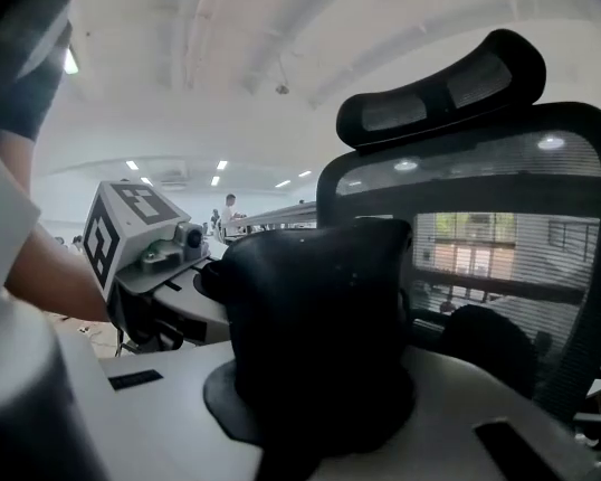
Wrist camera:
Question: If you measured straight from the surface at [192, 131] to the surface at [327, 194] with a ruler, what would you get? A rough figure will do. Tell me briefly.
Answer: My estimate is 11 ft.

Question: How much more distant from the viewpoint is the surface at [199, 158] than the surface at [337, 211]? A rough figure will do. Tell me briefly.
Answer: Roughly 8 ft.

Question: Which one is closer up, the surface at [330, 142] or the surface at [192, 131]? Tell me briefly.
Answer: The surface at [192, 131] is the nearer one.

Question: Quick one: depth of the surface at [342, 215]? A rough figure will do. Tell me briefly.
Answer: Approximately 1 ft.

Question: Depth reading at the surface at [264, 124]? A rough figure will do. Tell me briefly.
Answer: Approximately 10 ft.

Question: Say how far the surface at [337, 211] is from the surface at [330, 142]. A rough figure will do. Tell me briefly.
Answer: 15 ft

